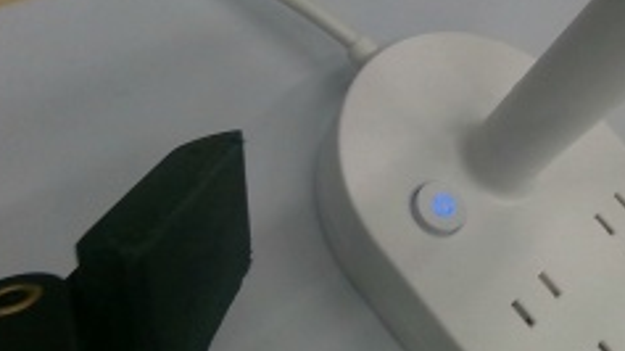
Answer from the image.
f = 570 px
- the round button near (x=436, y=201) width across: 0.6 inches
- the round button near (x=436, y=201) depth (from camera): 6.3 inches
